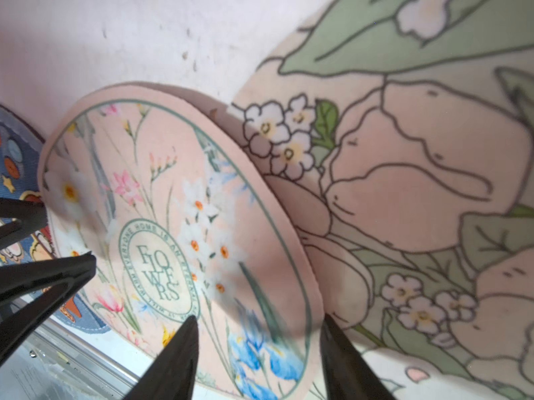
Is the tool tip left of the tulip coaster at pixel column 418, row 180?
Yes

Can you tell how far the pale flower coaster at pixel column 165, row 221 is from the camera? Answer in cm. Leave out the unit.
11.1

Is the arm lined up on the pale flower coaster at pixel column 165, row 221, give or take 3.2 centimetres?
No

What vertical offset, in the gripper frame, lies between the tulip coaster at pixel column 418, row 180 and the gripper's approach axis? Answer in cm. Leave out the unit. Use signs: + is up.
6.2

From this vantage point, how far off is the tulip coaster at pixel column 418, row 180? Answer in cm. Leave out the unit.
6.8

